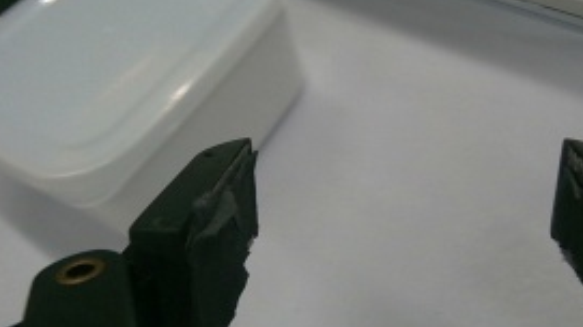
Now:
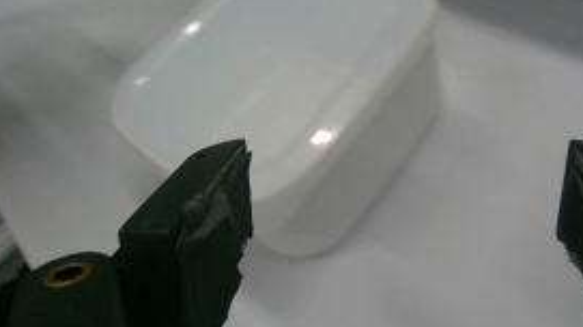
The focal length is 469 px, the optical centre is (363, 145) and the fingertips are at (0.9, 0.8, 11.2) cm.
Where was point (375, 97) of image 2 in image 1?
[216, 70]
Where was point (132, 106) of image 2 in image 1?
out of view
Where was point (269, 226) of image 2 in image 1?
[105, 199]
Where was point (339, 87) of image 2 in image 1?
[179, 61]
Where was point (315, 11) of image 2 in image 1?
out of view
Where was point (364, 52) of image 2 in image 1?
[207, 28]
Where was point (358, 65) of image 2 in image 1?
[199, 41]
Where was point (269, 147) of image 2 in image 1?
[105, 120]
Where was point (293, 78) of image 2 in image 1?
[136, 54]
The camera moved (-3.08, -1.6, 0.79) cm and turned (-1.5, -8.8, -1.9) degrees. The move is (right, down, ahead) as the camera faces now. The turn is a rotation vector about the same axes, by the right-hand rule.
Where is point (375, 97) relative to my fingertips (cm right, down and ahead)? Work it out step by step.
Same point in image 1: (216, 70)
Lens distortion: small
Corrected for the turn = (216, 70) rotated by (1.5, 8.8, 1.9) degrees = (294, 57)
Parallax in x = 294 - 375 = -81 px
Pixels from centre = 294 - 363 = -69 px
Depth = (focal length * move right - pixels from centre * move ahead) / parallax = (469 * (-3.08) - (-69) * 0.79) / (-81) = (-1444.52 - (-54.51)) / (-81) = -1390.01 / (-81) = 17.2 cm
Right of the camera = (x - centre x) * depth / focal length = (375 - 363) * 17.2 / 469 = 0.4 cm
Down from the camera = (y - centre y) * depth / focal length = (97 - 145) * 17.2 / 469 = -1.8 cm
Offset = (right, down, depth) - fingertips = (0.4, -1.8, 17.2) - (0.9, 0.8, 11.2) = (-0.5, -2.6, 6.0) cm
Between the fingers? no
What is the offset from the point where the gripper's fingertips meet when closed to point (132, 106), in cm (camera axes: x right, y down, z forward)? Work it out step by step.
Same point in image 1: out of view, so can't triangulate
Depth by eye ~ 19.3 cm
Right of the camera = (x - centre x) * depth / focal length = (132 - 363) * 19.3 / 469 = -9.5 cm
Down from the camera = (y - centre y) * depth / focal length = (106 - 145) * 19.3 / 469 = -1.6 cm
Offset = (right, down, depth) - fingertips = (-9.5, -1.6, 19.3) - (0.9, 0.8, 11.2) = (-10.4, -2.4, 8.1) cm
Between the fingers? no
